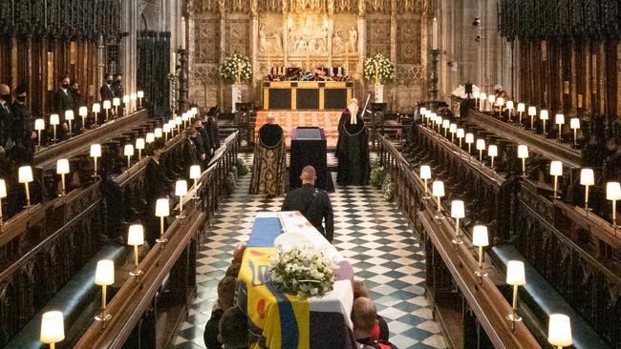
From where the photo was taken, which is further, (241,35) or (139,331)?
(241,35)

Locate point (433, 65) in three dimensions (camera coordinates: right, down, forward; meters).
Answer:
(2.91, -2.59, 18.53)

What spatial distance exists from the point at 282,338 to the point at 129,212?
6483 millimetres

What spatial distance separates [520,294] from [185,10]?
23.8 meters

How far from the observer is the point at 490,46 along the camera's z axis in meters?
24.2

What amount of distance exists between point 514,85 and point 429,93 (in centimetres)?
463

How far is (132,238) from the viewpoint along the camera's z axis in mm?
7078

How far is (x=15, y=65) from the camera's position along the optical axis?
17.2m

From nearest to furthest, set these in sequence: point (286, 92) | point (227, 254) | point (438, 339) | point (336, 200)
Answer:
point (438, 339)
point (227, 254)
point (336, 200)
point (286, 92)

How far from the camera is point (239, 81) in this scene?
29.0 metres

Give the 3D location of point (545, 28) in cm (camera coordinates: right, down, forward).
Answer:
(562, -351, 1872)

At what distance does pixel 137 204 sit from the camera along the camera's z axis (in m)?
12.4

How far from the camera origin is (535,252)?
30.7 feet

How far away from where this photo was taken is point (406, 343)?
8.34 metres

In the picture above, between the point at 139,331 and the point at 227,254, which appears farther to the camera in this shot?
the point at 227,254

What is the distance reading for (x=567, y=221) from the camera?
8.34m

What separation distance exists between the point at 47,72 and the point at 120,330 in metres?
14.7

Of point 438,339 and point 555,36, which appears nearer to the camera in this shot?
point 438,339

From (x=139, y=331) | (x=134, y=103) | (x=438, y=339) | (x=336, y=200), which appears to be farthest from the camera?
(x=134, y=103)

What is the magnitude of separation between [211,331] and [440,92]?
79.7 ft

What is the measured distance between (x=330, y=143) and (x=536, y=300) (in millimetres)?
17404

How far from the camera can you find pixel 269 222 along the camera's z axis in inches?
303

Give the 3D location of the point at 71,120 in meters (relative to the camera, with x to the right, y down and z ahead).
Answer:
(-4.87, -1.10, 15.91)
